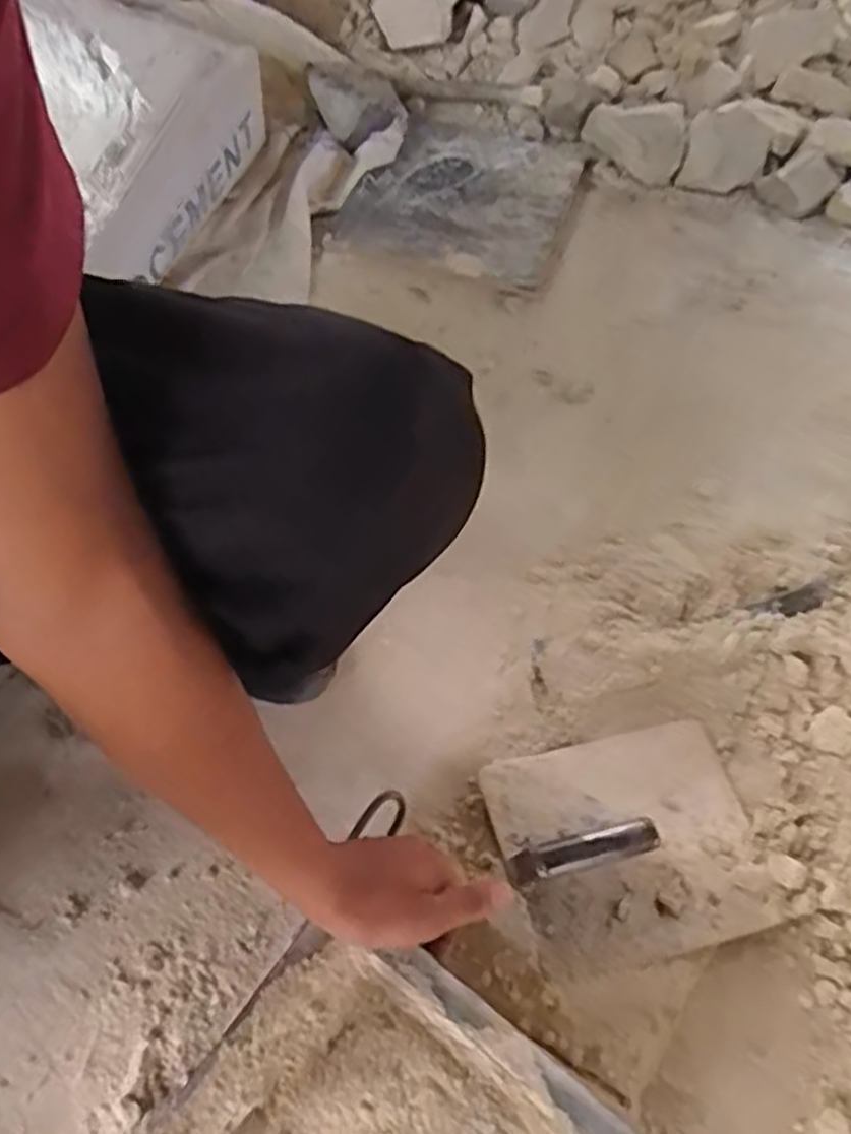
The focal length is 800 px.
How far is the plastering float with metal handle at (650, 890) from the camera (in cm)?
61.4
